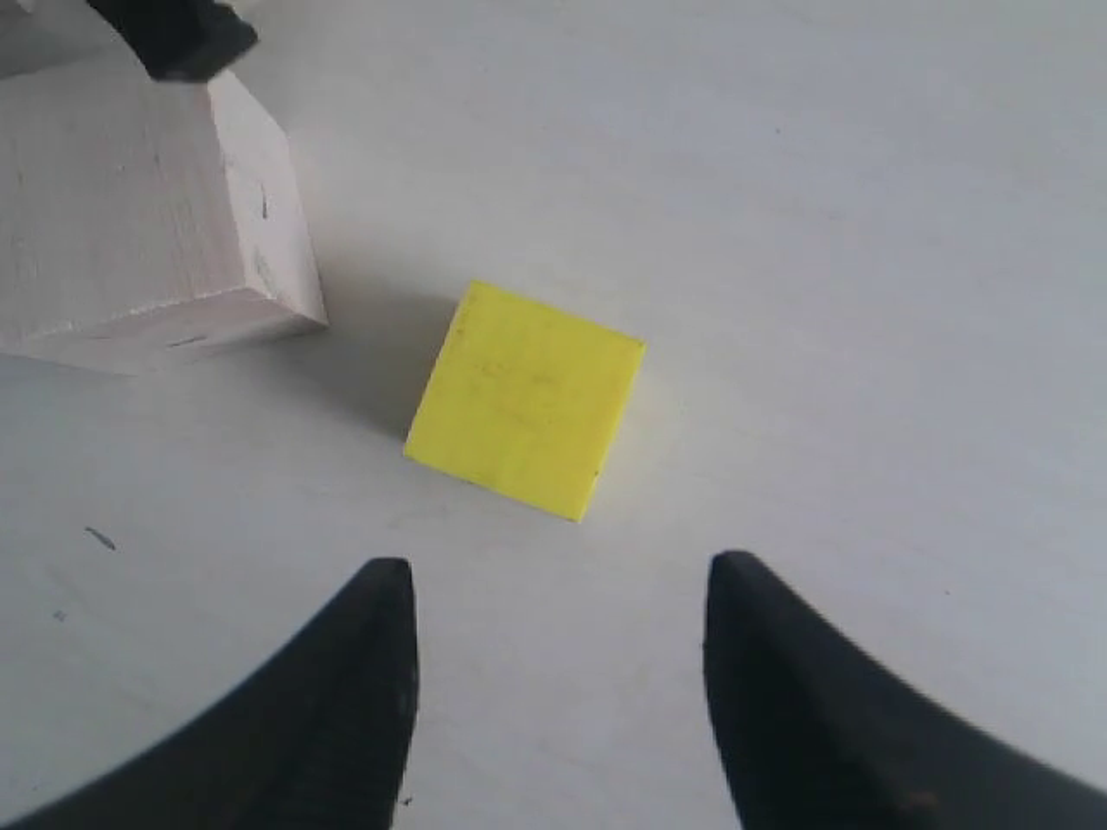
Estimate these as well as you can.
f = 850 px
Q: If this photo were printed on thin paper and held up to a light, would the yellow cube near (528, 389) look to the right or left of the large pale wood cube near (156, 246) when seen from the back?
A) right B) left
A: B
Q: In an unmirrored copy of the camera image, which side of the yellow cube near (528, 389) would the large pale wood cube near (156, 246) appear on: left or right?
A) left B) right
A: A
